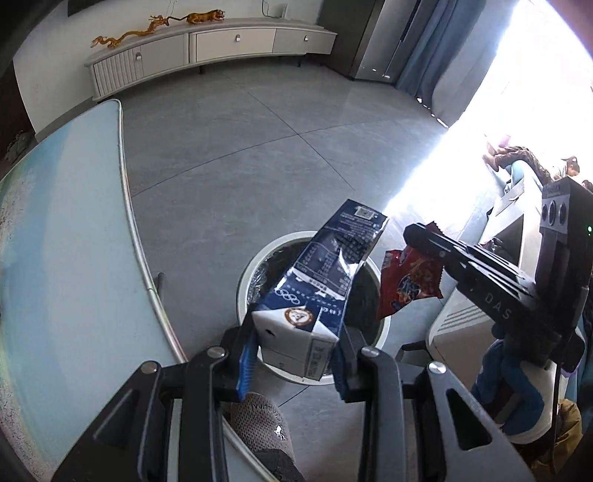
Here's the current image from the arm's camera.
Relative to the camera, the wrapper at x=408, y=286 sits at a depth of 17.9 cm.
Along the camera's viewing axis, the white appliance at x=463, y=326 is 37.7 cm out.
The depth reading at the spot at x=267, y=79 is 119.5 cm.
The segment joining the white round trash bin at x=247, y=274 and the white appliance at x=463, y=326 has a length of 46.7 cm.
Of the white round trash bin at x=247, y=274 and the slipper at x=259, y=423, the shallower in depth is the white round trash bin.
